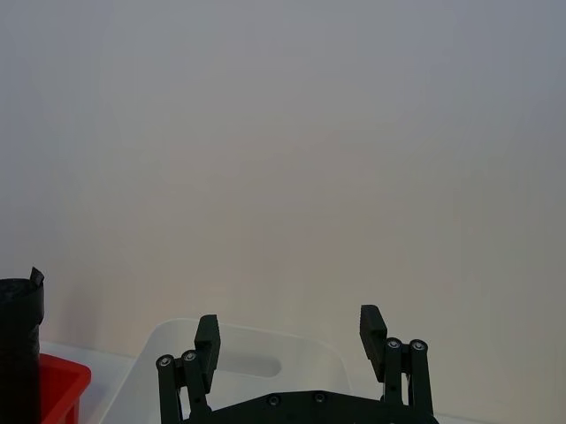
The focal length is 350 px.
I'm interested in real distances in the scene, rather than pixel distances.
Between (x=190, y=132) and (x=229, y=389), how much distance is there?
28.2cm

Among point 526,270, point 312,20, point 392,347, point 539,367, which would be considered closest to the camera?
point 392,347

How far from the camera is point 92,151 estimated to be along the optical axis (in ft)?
1.201

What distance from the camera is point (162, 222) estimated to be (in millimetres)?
388

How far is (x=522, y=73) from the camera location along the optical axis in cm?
31.5

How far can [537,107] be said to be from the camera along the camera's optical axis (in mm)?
323

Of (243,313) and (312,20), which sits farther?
(243,313)

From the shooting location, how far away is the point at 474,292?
0.390m

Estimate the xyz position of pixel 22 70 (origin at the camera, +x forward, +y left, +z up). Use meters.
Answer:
(0.342, 0.256, 0.141)

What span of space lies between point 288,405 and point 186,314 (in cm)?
35.2

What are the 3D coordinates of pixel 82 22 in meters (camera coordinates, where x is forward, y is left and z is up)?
(0.325, 0.187, 0.180)

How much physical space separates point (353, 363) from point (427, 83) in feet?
1.098

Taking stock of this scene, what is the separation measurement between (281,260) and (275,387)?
0.141 m

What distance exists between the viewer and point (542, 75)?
12.34 inches

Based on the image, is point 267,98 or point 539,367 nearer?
point 267,98

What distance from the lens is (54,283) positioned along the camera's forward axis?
0.422 meters

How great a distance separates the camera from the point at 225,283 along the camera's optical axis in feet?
1.341

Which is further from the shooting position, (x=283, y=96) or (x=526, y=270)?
(x=526, y=270)

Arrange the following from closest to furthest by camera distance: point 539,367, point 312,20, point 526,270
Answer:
point 312,20, point 526,270, point 539,367

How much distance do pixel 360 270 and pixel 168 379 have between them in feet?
0.978

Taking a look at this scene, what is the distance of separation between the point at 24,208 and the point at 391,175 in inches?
15.95

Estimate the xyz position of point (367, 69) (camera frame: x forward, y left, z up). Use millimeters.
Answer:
(324, -80, 134)

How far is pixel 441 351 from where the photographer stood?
0.418m
